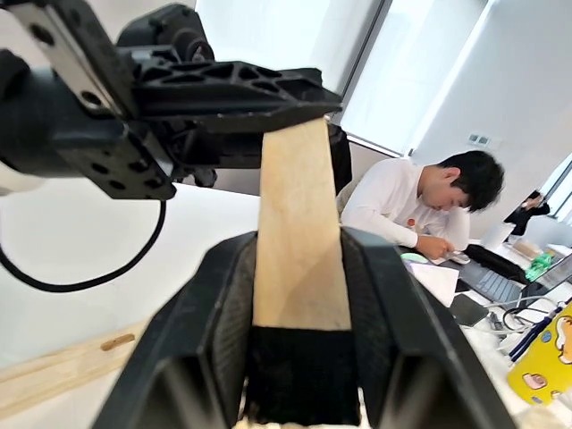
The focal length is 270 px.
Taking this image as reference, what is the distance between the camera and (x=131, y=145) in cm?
12.4

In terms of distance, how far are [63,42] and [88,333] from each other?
1.021ft

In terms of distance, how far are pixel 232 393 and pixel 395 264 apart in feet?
0.164

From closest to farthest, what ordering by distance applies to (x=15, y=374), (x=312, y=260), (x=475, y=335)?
(x=312, y=260)
(x=15, y=374)
(x=475, y=335)

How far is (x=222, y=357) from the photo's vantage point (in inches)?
2.36

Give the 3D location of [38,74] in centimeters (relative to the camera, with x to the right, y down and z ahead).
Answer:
(-13.4, -8.0, 14.1)

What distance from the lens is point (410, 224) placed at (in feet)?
3.999

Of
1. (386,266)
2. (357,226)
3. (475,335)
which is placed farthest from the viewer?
(357,226)

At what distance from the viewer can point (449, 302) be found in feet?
2.163

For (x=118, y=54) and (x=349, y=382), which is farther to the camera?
(x=118, y=54)

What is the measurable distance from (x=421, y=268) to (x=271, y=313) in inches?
26.11

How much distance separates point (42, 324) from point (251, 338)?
13.49 inches

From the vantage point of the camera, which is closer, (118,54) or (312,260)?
(312,260)

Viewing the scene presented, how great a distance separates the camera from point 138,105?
128 millimetres

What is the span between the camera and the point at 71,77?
0.110m

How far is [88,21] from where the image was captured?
10.1cm

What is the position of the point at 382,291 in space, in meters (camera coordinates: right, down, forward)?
(0.020, 0.015, 0.061)

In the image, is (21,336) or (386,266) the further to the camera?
(21,336)

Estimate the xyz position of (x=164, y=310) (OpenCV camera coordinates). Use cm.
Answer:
(-2.9, 1.9, 6.1)

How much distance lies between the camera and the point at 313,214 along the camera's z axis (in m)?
0.094

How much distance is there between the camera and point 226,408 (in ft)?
0.205

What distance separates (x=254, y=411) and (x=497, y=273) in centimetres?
131.1

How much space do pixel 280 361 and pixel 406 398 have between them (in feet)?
0.108
